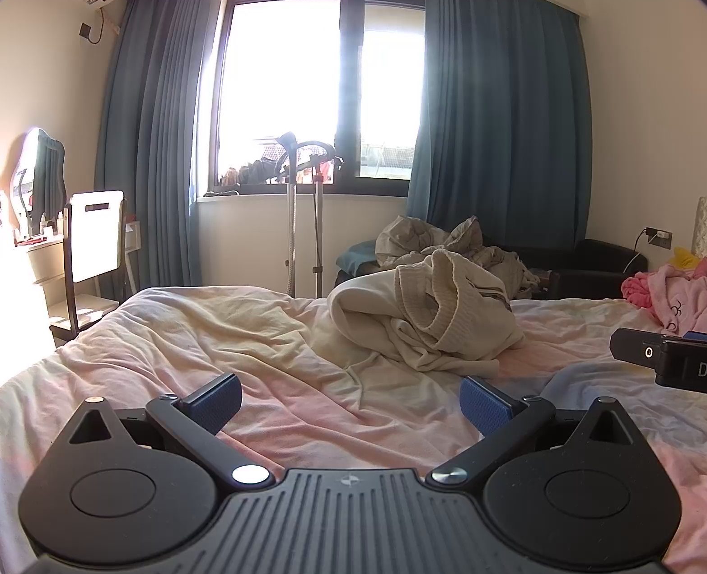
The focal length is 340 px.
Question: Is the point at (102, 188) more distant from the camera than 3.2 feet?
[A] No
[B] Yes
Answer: [B]

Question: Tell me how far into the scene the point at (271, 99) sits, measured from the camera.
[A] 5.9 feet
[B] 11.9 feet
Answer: [A]

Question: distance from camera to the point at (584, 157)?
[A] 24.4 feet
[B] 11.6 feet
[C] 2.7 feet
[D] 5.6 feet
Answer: [D]

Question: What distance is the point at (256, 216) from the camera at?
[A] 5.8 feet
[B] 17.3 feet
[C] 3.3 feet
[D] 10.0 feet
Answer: [A]

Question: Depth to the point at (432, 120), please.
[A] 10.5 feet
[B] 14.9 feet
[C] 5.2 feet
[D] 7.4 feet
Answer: [C]

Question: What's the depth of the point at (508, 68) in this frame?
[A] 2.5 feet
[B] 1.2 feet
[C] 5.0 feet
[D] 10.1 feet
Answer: [C]

